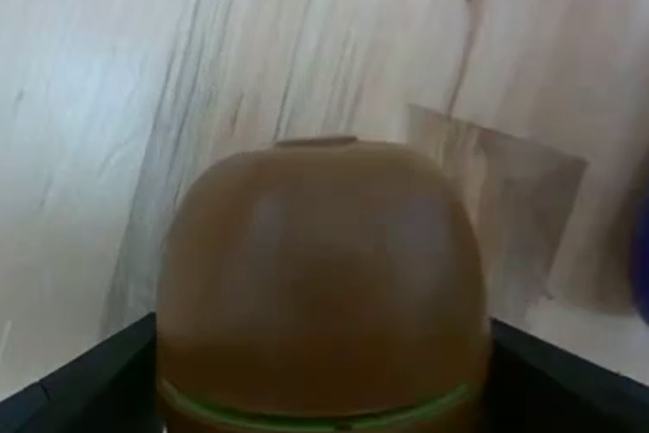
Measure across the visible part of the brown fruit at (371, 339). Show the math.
Actual size: about 4.9 cm
Endpoints: (157, 339), (489, 339)
Size in the image = 489 - 157 = 332 px
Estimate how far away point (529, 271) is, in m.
0.119
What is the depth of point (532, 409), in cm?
7.8
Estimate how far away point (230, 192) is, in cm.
7.8
